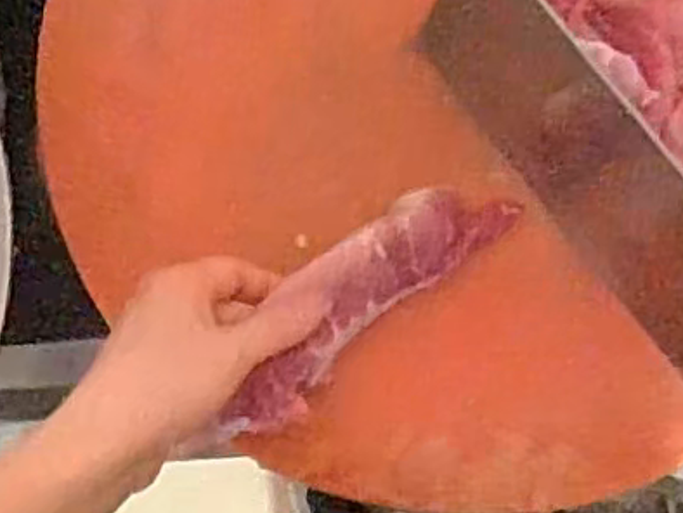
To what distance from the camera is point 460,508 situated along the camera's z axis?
0.47 metres

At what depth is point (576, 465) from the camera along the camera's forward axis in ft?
1.53

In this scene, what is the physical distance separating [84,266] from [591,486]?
0.881ft

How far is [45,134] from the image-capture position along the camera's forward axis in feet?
1.62

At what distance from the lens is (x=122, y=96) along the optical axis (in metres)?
0.50

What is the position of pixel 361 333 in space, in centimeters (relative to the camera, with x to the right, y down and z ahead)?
(1.0, 3.7, 46.7)

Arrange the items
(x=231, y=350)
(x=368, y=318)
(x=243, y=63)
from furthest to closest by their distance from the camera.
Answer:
(x=243, y=63)
(x=368, y=318)
(x=231, y=350)

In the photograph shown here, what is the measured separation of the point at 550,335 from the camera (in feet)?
1.56

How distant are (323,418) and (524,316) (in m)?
0.11

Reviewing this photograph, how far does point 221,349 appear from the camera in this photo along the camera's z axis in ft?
1.33

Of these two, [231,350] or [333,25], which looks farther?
[333,25]

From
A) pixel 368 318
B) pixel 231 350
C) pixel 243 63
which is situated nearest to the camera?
pixel 231 350

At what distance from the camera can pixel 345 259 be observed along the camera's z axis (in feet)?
1.48

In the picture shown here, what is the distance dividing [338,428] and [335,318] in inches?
2.15

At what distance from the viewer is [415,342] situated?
474 mm

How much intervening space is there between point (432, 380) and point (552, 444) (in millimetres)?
65

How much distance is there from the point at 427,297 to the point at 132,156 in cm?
16.3

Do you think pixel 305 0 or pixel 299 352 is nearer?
pixel 299 352

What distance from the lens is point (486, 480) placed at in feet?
1.53

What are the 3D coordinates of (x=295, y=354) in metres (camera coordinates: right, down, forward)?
(-0.020, 0.044, 0.438)

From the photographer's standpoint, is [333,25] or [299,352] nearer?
[299,352]

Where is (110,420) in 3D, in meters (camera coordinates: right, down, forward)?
(-0.089, 0.063, 0.376)

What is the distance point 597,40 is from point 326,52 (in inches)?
5.31
